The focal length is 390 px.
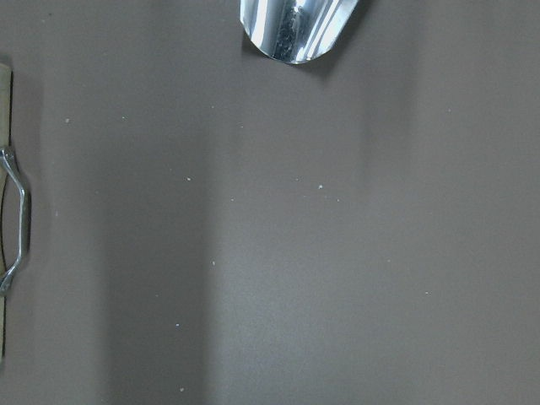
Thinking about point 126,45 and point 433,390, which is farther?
point 433,390

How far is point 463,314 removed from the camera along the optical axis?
31.3 cm

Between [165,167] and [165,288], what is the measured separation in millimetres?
97

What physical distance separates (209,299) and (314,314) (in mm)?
85

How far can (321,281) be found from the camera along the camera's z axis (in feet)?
1.023

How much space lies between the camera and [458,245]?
0.307 metres

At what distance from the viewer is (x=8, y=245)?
1.015ft

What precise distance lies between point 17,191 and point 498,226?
37.7 cm

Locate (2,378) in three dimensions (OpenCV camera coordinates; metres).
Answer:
(-0.225, 0.148, 0.324)

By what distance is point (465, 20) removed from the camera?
0.947 feet

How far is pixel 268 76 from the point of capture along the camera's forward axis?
0.295 metres

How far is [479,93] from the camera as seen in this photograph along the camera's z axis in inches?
11.58

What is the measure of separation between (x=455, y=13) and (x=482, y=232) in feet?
0.549

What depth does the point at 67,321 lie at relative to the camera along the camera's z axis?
12.53 inches

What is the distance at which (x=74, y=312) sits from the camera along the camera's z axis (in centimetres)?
31.7

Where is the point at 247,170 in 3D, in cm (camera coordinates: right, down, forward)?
(-1.8, -2.4, 30.3)

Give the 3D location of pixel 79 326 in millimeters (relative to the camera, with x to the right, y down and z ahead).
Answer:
(-156, 102, 318)

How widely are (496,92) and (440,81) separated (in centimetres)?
4.4

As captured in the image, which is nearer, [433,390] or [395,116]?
[395,116]

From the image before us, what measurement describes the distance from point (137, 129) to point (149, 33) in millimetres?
72
